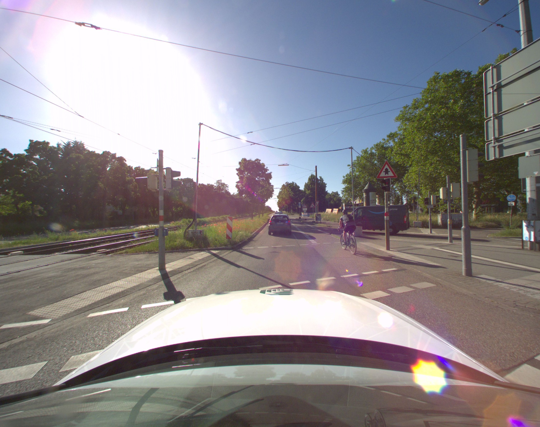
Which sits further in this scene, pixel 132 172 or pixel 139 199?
pixel 132 172

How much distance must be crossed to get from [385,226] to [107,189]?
154 feet

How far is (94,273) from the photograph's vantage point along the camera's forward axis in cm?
508

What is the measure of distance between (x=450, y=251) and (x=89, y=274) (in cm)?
1217

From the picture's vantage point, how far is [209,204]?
69558 mm

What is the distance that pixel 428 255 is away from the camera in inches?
293

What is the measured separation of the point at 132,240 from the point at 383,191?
143 feet

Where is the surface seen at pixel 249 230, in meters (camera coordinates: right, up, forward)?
(-1.82, -1.32, 14.85)

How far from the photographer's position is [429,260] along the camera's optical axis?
6644 millimetres

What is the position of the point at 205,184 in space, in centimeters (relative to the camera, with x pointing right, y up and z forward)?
(-2552, 1023, 7576)

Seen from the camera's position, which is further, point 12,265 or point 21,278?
point 12,265

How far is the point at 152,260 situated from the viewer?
21.5 ft

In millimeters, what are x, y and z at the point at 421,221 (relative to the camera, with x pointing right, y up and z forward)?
(15023, -923, 20529)

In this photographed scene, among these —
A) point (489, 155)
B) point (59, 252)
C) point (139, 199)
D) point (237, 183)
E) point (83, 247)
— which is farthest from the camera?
point (139, 199)

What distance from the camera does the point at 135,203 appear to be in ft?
149

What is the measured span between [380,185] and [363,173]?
720 cm

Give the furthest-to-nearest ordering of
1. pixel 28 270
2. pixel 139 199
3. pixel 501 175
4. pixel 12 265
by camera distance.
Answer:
pixel 139 199
pixel 501 175
pixel 12 265
pixel 28 270

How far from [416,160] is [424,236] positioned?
19.7m

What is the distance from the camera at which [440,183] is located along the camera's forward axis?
23.8 metres

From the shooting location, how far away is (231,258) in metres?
6.99

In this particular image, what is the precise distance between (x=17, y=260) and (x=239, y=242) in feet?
25.3

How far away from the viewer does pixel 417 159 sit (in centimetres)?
2447

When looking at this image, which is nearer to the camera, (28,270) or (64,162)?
(28,270)
